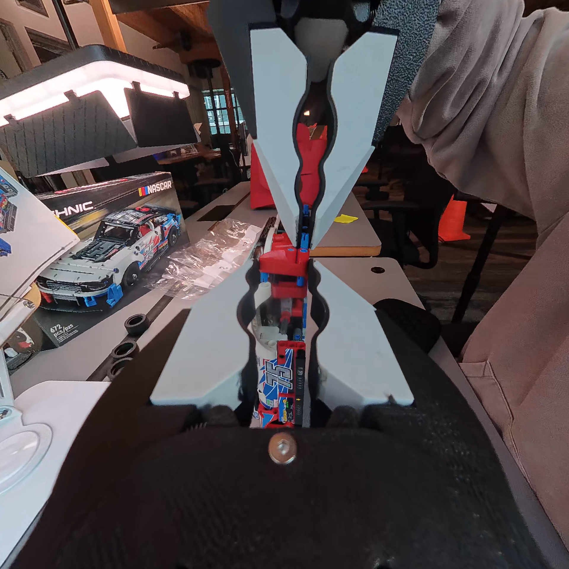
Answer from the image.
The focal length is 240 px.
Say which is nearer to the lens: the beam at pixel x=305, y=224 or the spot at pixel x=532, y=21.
the beam at pixel x=305, y=224
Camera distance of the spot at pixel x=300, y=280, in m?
0.152 metres
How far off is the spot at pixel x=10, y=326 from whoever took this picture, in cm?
27.5 centimetres
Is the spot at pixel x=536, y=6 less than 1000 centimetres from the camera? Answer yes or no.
yes
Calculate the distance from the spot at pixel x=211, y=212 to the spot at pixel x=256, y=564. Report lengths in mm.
1198 millimetres
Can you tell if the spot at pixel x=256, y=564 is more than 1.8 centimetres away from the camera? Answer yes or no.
yes
